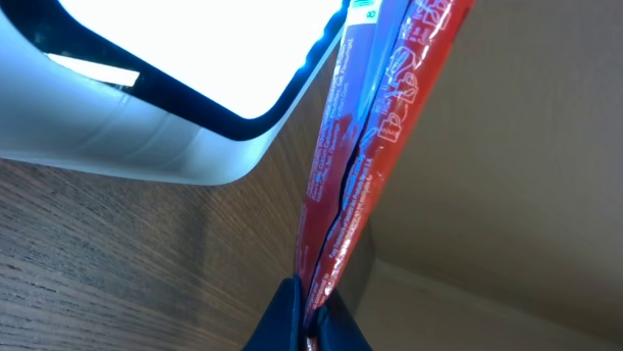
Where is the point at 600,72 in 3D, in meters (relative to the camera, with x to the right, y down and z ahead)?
(0.195, -0.069, 0.224)

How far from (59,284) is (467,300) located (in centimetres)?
74.5

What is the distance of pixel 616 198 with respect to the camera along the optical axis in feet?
1.037

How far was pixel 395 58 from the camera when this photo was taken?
2.88 inches

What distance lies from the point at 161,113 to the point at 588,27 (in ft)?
0.835

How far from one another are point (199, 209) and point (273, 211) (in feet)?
0.292

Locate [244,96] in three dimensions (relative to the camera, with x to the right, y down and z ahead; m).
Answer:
(-0.018, -0.021, 0.086)

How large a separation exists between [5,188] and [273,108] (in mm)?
87

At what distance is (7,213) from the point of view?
0.102 metres

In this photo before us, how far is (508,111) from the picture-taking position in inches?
11.11

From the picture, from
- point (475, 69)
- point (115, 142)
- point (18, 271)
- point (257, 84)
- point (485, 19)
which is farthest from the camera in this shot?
point (475, 69)

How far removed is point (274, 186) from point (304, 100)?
72 millimetres

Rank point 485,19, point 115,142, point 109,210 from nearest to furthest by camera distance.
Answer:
point 115,142, point 109,210, point 485,19

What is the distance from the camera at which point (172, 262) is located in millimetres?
176

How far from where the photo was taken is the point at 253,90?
88 millimetres

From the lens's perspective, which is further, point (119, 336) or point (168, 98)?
point (119, 336)

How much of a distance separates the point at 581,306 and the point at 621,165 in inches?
14.93

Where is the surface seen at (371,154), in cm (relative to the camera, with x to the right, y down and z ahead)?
(1.4, -0.5, 7.6)

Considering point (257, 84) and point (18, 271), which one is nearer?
point (257, 84)

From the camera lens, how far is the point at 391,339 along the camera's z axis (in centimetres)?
68.5

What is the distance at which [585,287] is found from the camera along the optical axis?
1.574 feet

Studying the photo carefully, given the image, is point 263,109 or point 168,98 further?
point 263,109

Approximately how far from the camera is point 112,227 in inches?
5.43
